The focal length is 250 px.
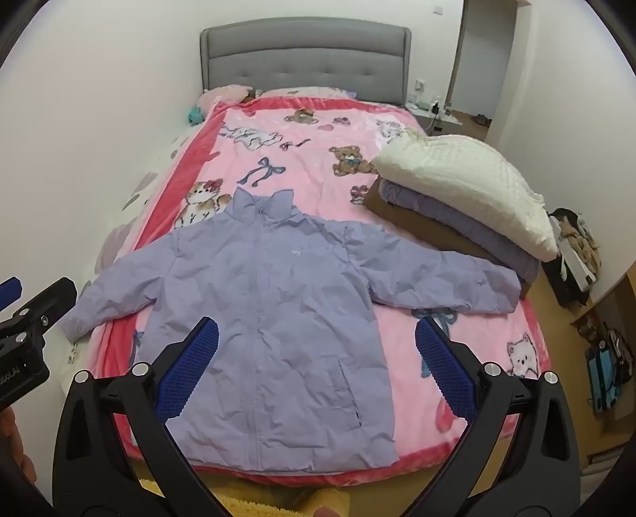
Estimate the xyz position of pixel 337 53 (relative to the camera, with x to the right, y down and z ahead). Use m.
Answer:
(0.157, -1.451, 1.325)

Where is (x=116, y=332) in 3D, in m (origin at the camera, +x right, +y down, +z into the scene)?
(-0.505, 0.195, 0.445)

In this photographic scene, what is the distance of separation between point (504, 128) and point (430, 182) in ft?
8.243

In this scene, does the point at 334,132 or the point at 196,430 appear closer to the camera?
the point at 196,430

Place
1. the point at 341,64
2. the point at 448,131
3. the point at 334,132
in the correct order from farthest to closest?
1. the point at 448,131
2. the point at 341,64
3. the point at 334,132

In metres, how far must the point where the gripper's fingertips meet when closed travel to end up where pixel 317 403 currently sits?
0.332

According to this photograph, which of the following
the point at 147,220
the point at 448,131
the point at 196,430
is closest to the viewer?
the point at 196,430

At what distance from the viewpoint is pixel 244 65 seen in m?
1.353

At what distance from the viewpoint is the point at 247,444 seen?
331 millimetres

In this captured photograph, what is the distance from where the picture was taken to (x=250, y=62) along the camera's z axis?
1341mm

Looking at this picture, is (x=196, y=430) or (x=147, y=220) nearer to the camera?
(x=196, y=430)

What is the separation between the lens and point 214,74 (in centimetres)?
137.3

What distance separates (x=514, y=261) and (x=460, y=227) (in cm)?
19.4

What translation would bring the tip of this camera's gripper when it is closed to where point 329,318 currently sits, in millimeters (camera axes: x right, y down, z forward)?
(26, 89, 344)

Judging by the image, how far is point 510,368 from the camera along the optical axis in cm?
41.5

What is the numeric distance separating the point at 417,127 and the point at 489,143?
5.898ft

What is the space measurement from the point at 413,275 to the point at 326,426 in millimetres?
383

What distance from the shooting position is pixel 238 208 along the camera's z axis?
643 millimetres

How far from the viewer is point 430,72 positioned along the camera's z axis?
150.3 centimetres

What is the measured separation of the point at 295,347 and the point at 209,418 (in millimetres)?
223

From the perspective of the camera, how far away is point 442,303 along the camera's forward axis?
52.0 cm

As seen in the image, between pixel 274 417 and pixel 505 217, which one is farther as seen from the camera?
pixel 505 217

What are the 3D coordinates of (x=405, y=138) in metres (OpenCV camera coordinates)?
(0.265, -0.344, 0.634)

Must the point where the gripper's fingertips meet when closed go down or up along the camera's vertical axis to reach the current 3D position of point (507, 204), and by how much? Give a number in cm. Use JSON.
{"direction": "up", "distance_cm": 15.8}

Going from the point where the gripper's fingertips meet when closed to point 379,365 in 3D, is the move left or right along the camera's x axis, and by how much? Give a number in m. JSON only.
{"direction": "right", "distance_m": 0.121}

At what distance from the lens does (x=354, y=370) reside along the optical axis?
413 millimetres

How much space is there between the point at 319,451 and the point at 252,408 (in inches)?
5.65
